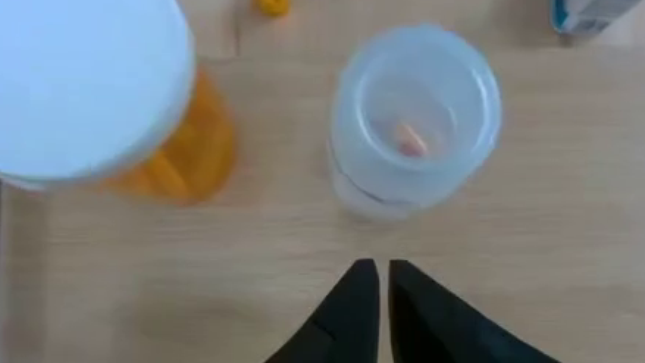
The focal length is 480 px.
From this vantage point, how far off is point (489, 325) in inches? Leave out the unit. 2.8
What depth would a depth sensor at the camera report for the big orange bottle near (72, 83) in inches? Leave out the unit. 3.3
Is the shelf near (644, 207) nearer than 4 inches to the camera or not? No
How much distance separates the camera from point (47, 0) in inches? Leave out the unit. 3.4
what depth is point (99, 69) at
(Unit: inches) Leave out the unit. 3.3
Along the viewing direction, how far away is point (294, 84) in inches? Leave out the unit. 5.9
